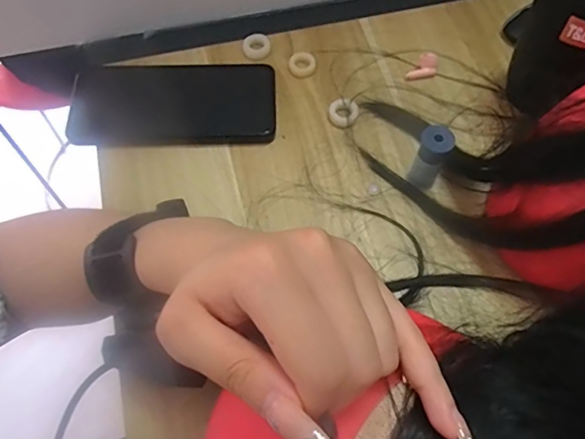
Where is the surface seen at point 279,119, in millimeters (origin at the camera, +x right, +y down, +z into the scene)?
(-10, -79, 401)

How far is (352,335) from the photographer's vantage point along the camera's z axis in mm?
176

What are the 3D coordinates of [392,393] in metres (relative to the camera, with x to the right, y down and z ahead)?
(0.039, 0.068, 0.198)

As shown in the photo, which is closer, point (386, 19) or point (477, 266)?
point (477, 266)

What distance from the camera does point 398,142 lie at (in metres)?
0.395

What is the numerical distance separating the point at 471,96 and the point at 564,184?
15.3 centimetres

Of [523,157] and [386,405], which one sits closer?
[386,405]

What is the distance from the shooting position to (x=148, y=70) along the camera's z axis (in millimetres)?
418

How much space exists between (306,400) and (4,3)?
0.411m

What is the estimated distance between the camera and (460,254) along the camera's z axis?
35.2cm

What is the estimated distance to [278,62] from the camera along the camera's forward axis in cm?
43.3

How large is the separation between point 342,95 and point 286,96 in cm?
4.5

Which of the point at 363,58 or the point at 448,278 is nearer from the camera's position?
the point at 448,278

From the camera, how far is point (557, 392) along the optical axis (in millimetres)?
301

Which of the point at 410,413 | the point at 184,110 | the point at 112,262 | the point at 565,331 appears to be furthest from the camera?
the point at 184,110

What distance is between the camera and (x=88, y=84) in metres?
0.416

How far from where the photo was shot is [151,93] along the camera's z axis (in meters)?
0.416

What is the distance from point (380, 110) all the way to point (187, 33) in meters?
0.186

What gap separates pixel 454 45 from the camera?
44.2 centimetres

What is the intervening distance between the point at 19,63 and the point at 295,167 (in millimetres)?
270

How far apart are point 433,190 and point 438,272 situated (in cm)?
6.4

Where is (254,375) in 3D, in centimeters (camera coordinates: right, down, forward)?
(-1.3, 5.4, 17.5)

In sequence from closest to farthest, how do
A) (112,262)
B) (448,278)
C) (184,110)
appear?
(112,262)
(448,278)
(184,110)
